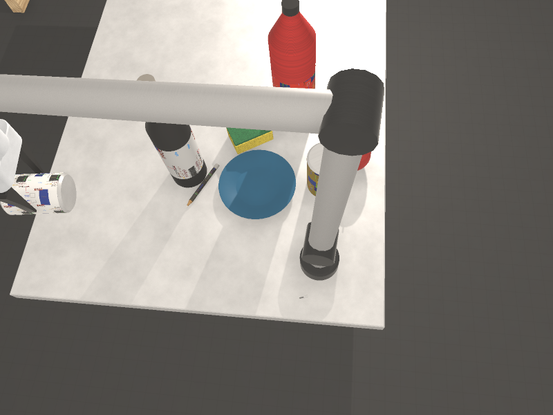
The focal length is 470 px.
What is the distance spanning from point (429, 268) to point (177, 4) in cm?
110.8

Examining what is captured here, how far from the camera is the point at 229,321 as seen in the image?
1.519 meters

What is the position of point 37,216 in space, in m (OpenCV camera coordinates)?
(-0.508, 0.018, 0.995)

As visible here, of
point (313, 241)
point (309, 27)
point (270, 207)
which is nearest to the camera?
point (313, 241)

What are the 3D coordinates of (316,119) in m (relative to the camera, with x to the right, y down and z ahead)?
(0.039, -0.084, 0.447)

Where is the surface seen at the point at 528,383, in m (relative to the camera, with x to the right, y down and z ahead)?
(0.747, 0.522, 1.387)

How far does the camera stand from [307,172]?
913mm

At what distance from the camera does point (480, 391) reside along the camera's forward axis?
1387 millimetres

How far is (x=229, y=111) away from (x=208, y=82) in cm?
68.5

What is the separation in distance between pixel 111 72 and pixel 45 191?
17.27 inches

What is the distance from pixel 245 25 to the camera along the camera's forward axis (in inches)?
46.35

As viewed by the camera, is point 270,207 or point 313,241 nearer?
point 313,241

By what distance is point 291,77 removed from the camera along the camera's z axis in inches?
34.79

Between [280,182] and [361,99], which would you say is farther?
[280,182]

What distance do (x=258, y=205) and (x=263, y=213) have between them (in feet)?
0.084

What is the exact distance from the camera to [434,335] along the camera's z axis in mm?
1459

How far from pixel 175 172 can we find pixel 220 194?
0.103m

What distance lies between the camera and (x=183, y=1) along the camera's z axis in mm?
1227

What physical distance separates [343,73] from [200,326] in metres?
1.227

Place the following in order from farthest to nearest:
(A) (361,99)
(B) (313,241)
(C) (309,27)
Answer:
(C) (309,27) → (B) (313,241) → (A) (361,99)

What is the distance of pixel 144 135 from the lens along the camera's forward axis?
1.061 metres

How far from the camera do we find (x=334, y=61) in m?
1.114
